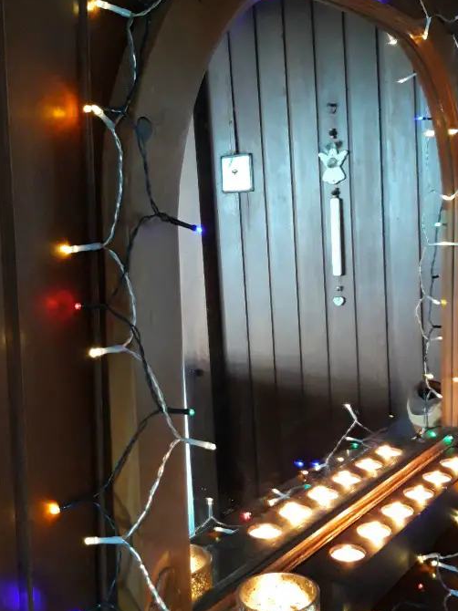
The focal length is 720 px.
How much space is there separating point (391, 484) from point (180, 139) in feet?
2.50

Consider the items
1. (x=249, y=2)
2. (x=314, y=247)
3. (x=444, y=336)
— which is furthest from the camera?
(x=314, y=247)

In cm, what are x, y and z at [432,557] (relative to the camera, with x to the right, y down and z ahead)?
(33, 41, 114)

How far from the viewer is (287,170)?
183 cm

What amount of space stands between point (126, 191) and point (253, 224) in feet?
3.84

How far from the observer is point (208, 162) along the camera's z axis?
1952 millimetres

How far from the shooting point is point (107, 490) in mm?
792

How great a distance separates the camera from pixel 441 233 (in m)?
1.52

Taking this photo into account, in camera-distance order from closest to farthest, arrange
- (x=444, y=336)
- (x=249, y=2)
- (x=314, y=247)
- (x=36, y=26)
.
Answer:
(x=36, y=26) → (x=249, y=2) → (x=444, y=336) → (x=314, y=247)

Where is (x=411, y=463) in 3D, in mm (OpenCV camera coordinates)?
(340, 295, 1331)

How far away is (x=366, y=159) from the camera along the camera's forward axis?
1.69 meters

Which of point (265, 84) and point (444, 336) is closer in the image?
point (444, 336)

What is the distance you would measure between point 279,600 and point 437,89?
3.28ft

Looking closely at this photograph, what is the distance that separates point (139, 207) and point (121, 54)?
0.54 feet

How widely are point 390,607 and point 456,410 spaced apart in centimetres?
59

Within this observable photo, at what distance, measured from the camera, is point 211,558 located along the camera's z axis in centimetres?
100

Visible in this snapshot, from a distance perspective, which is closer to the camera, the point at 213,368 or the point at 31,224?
the point at 31,224

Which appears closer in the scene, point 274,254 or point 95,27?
point 95,27

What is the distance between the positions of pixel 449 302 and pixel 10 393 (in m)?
1.04

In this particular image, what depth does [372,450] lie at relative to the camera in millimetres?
1405

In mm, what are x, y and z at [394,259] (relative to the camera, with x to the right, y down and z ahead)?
(388, -108, 1679)

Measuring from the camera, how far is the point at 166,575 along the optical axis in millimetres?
814

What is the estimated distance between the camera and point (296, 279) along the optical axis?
6.07 ft
